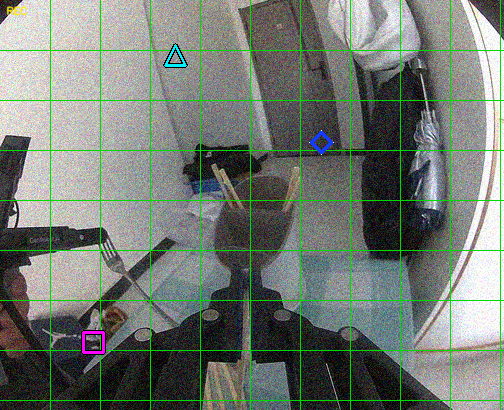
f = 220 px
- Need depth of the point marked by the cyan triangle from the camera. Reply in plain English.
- I'd estimate 1.28m.
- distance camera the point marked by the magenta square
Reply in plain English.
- I'd estimate 0.55m.
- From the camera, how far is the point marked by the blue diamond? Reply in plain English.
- The point marked by the blue diamond sits about 2.40m away.
